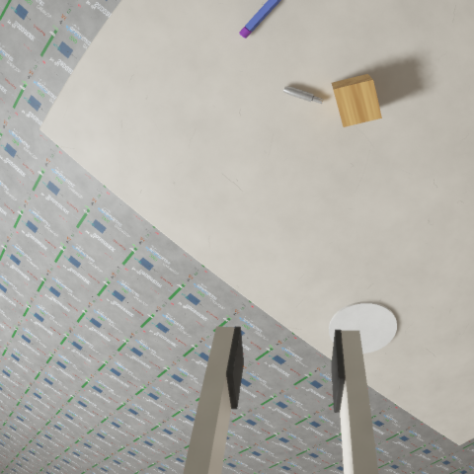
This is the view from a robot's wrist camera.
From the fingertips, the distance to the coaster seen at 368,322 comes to 39.6 cm.
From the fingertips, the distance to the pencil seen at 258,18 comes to 31.5 cm.
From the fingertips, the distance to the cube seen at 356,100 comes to 26.9 cm.
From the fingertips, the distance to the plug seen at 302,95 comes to 29.3 cm.
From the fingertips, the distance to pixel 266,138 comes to 30.1 cm.
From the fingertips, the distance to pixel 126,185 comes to 36.5 cm.
